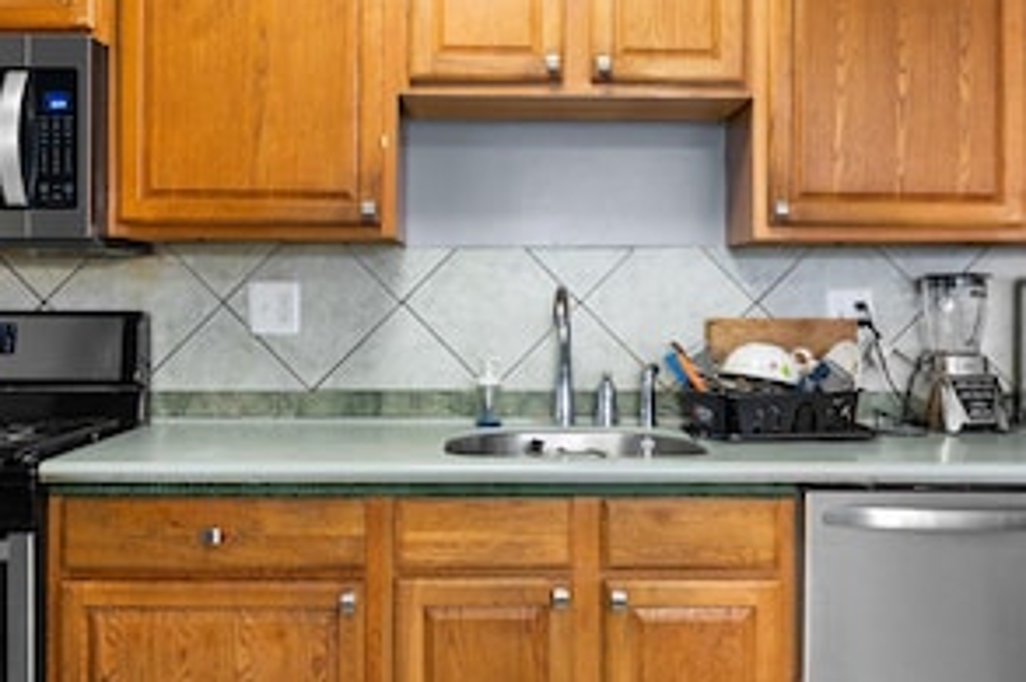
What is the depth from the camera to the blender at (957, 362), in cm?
301.2
